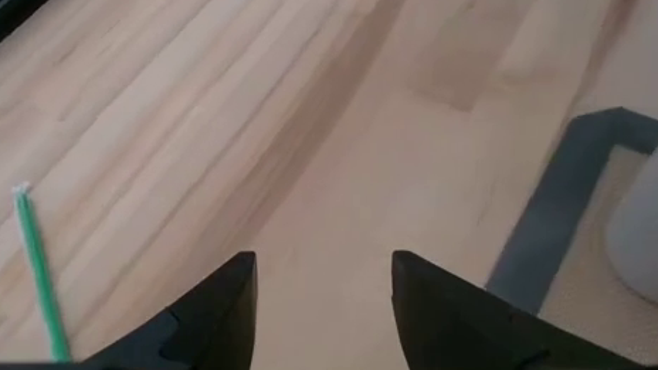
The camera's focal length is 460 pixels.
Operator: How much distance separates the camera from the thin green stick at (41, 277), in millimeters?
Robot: 238
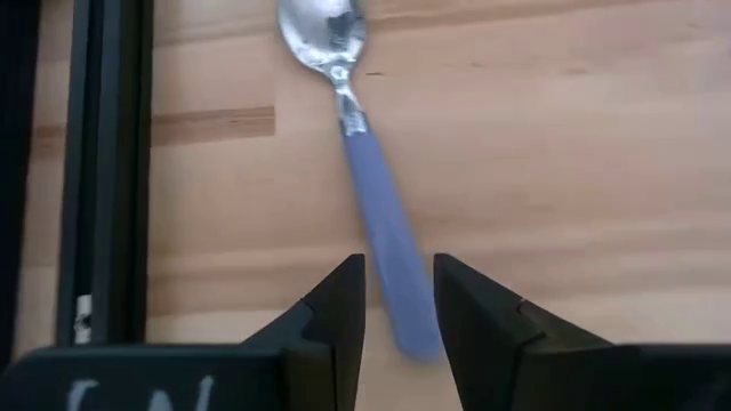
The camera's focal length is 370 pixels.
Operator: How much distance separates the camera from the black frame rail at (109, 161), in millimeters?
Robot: 144
